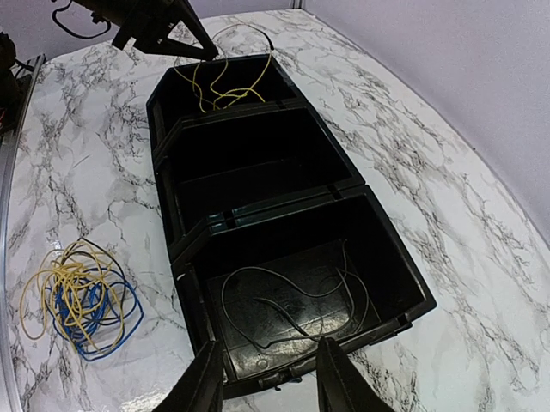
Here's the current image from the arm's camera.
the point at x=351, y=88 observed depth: 18.9 in
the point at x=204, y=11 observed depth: 26.6 in
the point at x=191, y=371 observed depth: 2.8 in
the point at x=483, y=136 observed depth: 16.6 in
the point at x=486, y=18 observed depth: 12.7 in
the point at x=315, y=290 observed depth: 10.6 in
